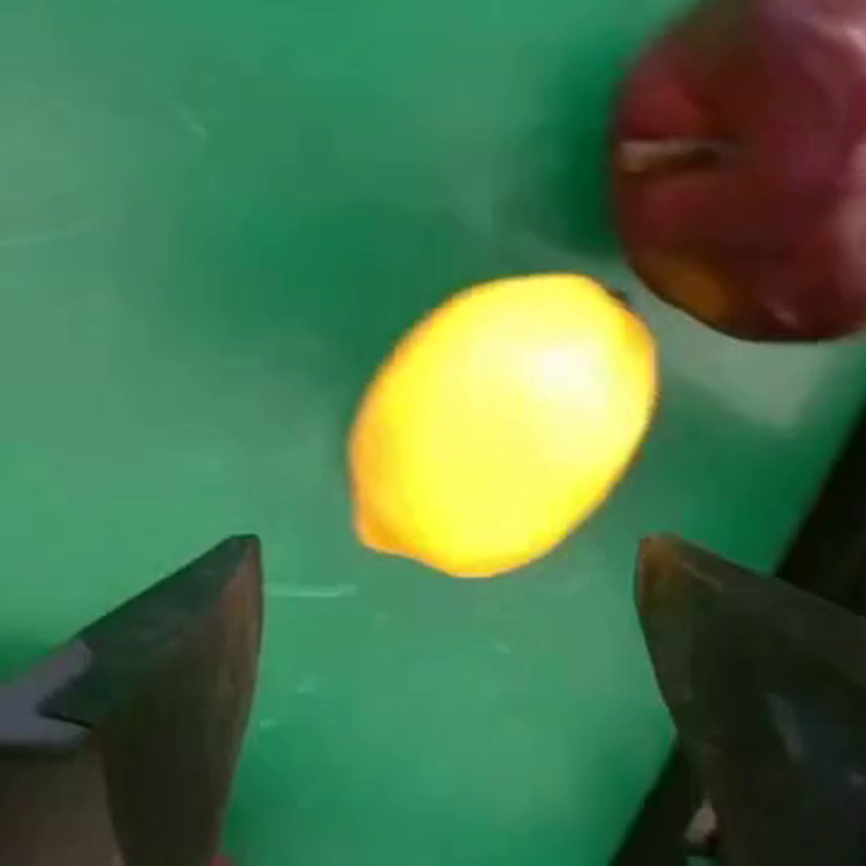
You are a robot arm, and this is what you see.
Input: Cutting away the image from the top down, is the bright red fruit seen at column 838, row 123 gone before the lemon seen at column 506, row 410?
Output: Yes
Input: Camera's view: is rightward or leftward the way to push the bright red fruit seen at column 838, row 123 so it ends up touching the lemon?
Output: Leftward
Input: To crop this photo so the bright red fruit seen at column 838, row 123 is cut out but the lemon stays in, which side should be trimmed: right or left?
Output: Right
